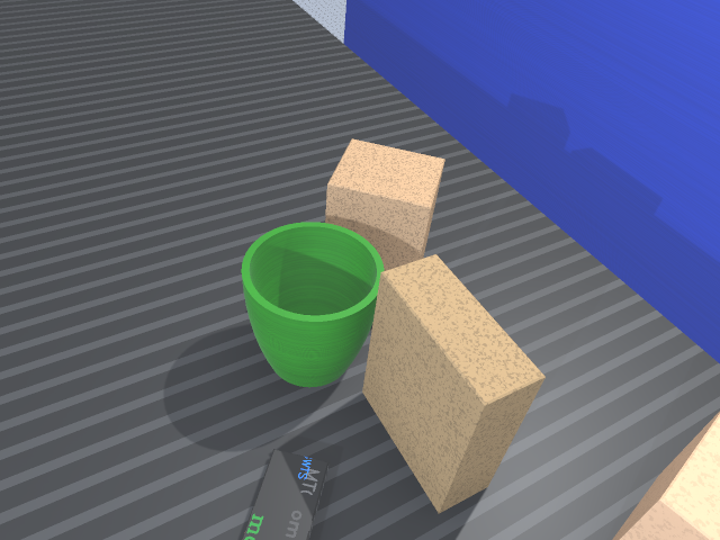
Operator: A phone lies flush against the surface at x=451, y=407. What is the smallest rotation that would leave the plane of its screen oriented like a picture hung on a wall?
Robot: 0°
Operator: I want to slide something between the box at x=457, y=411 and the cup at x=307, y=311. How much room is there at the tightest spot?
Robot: 0.5 cm
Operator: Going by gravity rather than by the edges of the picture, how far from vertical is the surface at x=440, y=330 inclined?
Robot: 90°
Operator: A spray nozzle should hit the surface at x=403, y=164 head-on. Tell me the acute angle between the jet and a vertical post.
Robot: 0°
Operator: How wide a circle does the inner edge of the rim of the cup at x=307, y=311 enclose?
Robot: 7.0 cm
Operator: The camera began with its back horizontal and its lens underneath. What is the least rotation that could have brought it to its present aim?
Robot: 46°
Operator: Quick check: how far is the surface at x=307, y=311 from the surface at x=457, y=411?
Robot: 15.3 cm
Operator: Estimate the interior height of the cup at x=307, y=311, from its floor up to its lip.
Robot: 7.2 cm
